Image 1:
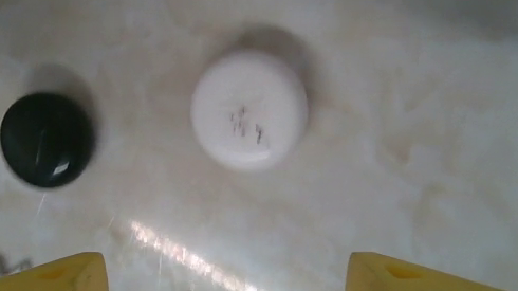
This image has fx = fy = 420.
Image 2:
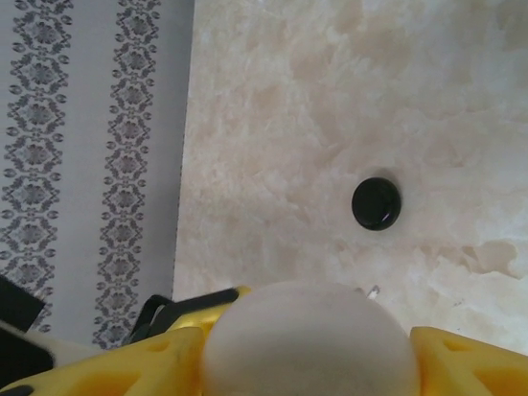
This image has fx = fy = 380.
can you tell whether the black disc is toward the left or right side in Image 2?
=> Right.
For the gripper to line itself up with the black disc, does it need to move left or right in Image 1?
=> Left.
